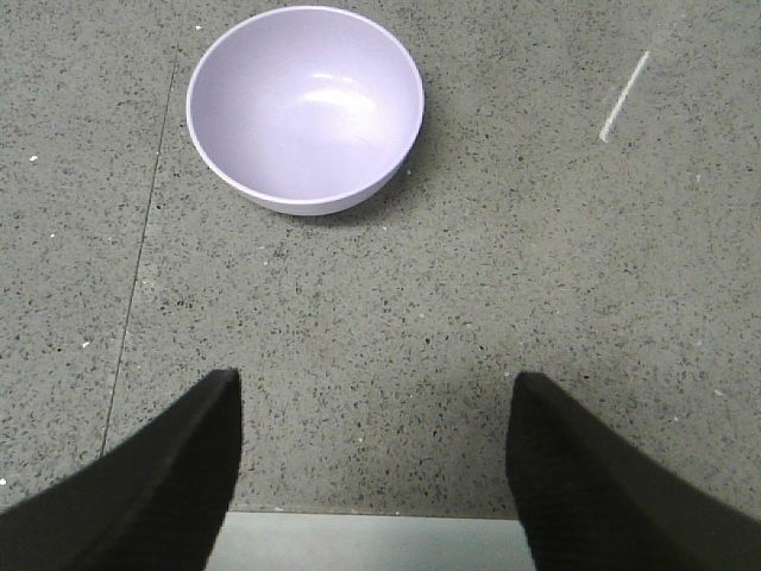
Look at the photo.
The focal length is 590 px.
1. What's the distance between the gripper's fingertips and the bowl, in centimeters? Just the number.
29.9
